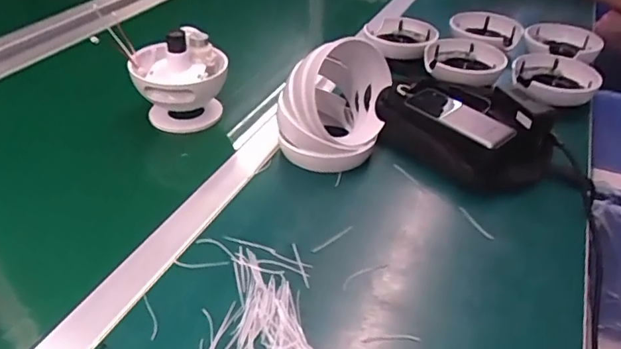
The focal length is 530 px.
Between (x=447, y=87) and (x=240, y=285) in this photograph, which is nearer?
(x=240, y=285)

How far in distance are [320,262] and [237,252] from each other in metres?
0.077

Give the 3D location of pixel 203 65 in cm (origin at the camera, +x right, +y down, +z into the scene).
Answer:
(-13.6, -13.8, 66.7)

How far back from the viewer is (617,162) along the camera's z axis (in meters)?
1.263

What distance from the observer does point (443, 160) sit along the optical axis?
0.594 metres

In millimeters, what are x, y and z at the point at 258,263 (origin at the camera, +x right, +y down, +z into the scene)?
(-47, 80, 476)

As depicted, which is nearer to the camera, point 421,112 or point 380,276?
point 380,276

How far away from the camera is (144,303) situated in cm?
43.8

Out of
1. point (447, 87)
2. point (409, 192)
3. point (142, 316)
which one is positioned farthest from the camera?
point (447, 87)

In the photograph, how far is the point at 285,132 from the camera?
586 mm

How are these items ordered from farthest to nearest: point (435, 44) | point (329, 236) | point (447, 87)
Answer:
point (435, 44), point (447, 87), point (329, 236)

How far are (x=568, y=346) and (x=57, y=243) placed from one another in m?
0.786

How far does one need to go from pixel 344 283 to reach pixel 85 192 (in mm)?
529

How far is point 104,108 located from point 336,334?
18.47 inches

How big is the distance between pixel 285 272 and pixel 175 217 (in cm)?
12.7

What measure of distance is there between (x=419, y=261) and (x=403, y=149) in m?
0.172

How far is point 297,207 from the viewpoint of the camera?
0.534m

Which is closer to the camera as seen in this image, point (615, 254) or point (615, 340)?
point (615, 254)

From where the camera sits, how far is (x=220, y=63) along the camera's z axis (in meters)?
0.685

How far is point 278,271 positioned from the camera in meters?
0.469

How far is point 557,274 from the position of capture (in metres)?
0.491

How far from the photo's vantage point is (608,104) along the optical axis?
3.956 feet

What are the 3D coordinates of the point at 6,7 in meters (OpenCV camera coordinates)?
(-0.819, -0.450, 1.429)
